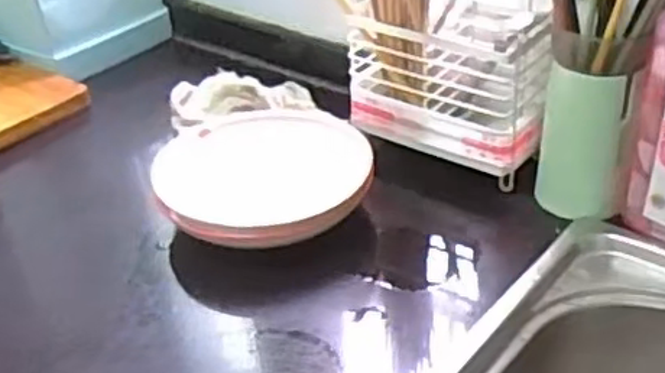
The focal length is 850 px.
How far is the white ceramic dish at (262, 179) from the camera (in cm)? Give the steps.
Edges: (150, 179), (373, 179)
Actual span ≈ 17.7 cm
Apparent span = 373 - 150 = 223 px
Depth = focal length * actual span / apparent span = 850 * 17.7 / 223 = 67.5 cm
